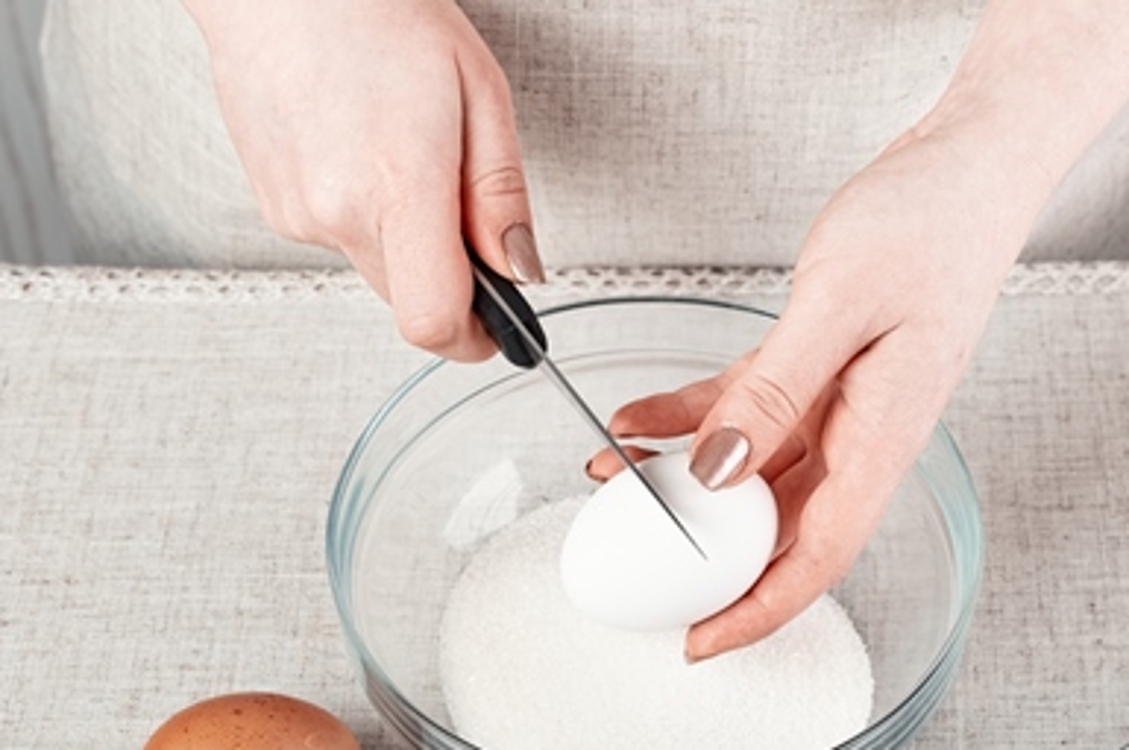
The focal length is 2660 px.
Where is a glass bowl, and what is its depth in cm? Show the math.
Location: (532, 464)
Edge pixels: (338, 481), (948, 669)
Size in pixels = sqrt((948 - 338)^2 + (669 - 481)^2) = 638 px
Physical size: about 17.8 cm
Distance from the camera = focal length * physical size / size in pixels = 2660 * 17.8 / 638 = 74.2 cm
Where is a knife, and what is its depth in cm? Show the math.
Location: (532, 353)
Edge pixels: (467, 247), (708, 561)
Size in pixels = sqrt((708 - 467)^2 + (561 - 247)^2) = 396 px
Physical size: about 10.0 cm
Distance from the camera = focal length * physical size / size in pixels = 2660 * 10.0 / 396 = 67.2 cm
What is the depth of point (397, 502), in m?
0.751
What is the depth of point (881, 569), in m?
0.751
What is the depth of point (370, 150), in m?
0.686
